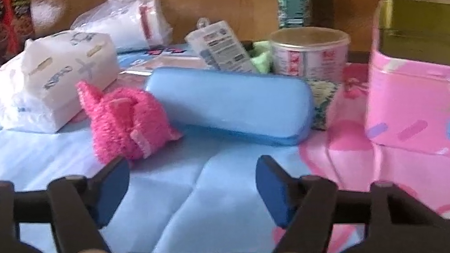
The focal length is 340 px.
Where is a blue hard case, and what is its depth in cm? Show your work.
Location: (231, 105)
Edges: (226, 134), (232, 72)
Apparent size = sqrt((232 - 226)**2 + (134 - 72)**2) = 62 px
True size ~ 4.9 cm
Distance from the camera = focal length * true size / apparent size = 340 * 4.9 / 62 = 26.9 cm
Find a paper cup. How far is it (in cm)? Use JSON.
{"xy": [309, 58], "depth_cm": 30.3}
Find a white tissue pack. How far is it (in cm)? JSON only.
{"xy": [56, 83], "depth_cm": 32.3}
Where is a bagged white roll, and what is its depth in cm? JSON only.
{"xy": [128, 22], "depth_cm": 53.6}
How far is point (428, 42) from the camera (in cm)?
40.0
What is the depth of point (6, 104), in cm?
31.4
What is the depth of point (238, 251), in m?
0.162
